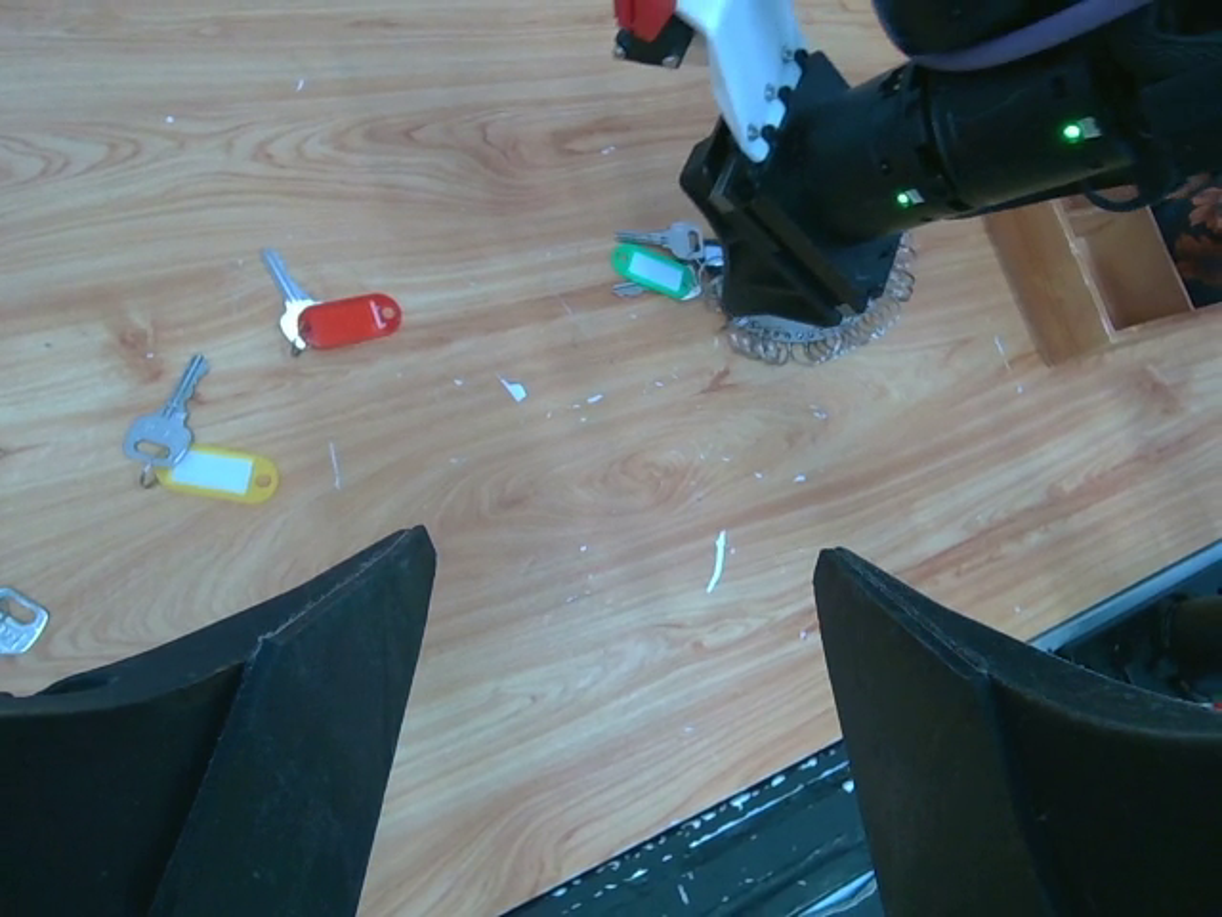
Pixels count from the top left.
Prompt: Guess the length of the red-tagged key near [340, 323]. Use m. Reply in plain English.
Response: My estimate is 0.047 m.

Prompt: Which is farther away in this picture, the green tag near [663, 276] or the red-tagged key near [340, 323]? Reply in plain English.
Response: Looks like the green tag.

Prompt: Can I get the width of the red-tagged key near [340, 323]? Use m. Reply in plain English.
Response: It's about 0.022 m across.

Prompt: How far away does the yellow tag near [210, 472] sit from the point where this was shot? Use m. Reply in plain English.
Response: About 0.322 m from the camera.

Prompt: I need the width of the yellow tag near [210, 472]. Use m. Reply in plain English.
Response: It's about 0.022 m across.

